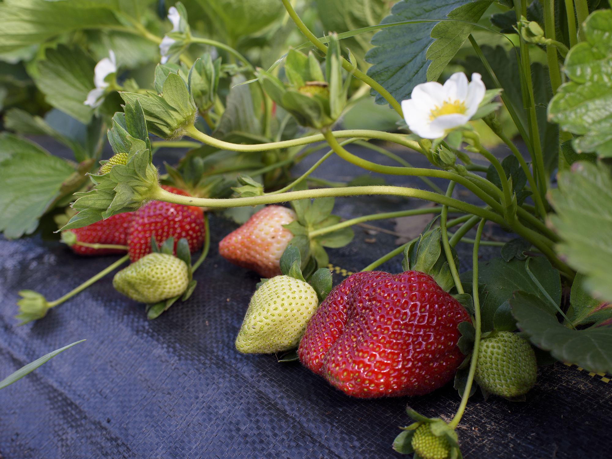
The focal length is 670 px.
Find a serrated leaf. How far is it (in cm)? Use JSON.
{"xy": [513, 282], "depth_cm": 23.8}
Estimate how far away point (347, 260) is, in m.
0.309
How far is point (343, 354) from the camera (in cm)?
21.0
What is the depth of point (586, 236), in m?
0.166
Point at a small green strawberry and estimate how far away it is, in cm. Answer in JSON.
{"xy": [276, 315], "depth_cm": 22.9}
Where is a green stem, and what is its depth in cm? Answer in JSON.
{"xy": [301, 140], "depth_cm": 21.8}
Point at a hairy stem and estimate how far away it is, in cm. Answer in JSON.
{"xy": [476, 333], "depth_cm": 20.5}
